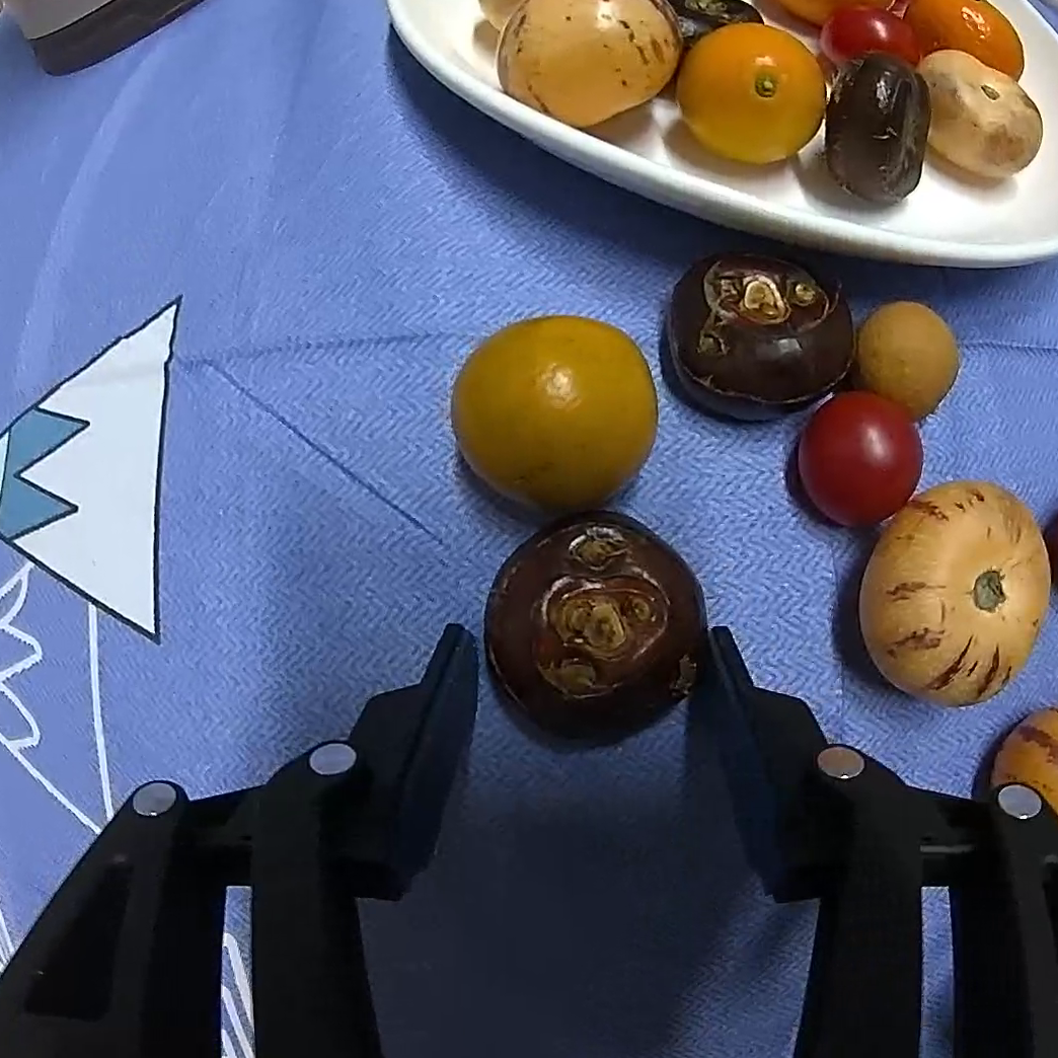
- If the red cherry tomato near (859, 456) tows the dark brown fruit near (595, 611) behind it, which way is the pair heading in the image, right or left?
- right
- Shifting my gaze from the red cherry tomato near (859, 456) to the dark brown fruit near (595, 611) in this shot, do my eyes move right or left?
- left
